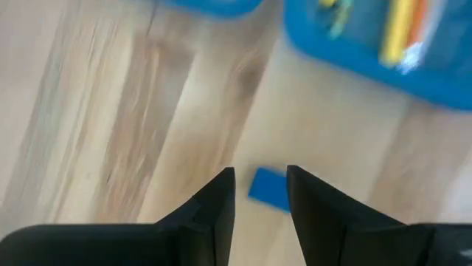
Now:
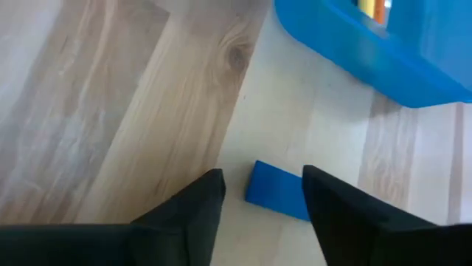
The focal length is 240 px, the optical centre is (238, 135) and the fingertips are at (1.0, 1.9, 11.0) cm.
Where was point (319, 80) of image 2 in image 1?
[337, 88]
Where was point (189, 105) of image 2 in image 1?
[209, 127]
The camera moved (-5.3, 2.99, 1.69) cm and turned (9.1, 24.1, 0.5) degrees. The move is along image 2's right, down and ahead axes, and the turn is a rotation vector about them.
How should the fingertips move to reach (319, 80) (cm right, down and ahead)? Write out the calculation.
Match in image 1: (337, 88)
Lens distortion: small
Without the rotation = (337, 88) rotated by (-9.1, -24.1, -0.5) degrees = (230, 129)
Disparity in x = 230 − 319 = -89 px
Pixels from centre = 230 − 238 = -8 px
Depth = (focal length × move right − pixels from centre × move ahead) / disparity = (240 × (-5.3) − (-8) × 1.69) / (-89) = (-1272 − (-13.52)) / (-89) = -1258.48 / (-89) = 14.1 cm
Right of the camera = (x − centre x) × depth / focal length = (319 − 238) × 14.1 / 240 = 4.8 cm
Down from the camera = (y − centre y) × depth / focal length = (80 − 135) × 14.1 / 240 = -3.2 cm
From the fingertips = (right, down, depth) − fingertips = (4.8, -3.2, 14.1) − (1.0, 1.9, 11.0) = (3.8, -5.1, 3.1) cm
If I closed now, would that point be between the fingertips? no
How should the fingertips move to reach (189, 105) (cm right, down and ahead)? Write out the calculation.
Match in image 1: (209, 127)
Lens distortion: small
Without the rotation = (209, 127) rotated by (-9.1, -24.1, -0.5) degrees = (93, 168)
Disparity in x = 93 − 189 = -96 px
Pixels from centre = 93 − 238 = -145 px
Depth = (focal length × move right − pixels from centre × move ahead) / disparity = (240 × (-5.3) − (-145) × 1.69) / (-96) = (-1272 − (-245.05)) / (-96) = -1026.95 / (-96) = 10.7 cm
Right of the camera = (x − centre x) × depth / focal length = (189 − 238) × 10.7 / 240 = -2.2 cm
Down from the camera = (y − centre y) × depth / focal length = (105 − 135) × 10.7 / 240 = -1.3 cm
From the fingertips = (right, down, depth) − fingertips = (-2.2, -1.3, 10.7) − (1.0, 1.9, 11.0) = (-3.2, -3.2, -0.3) cm
If I closed now, would that point be between the fingertips? no
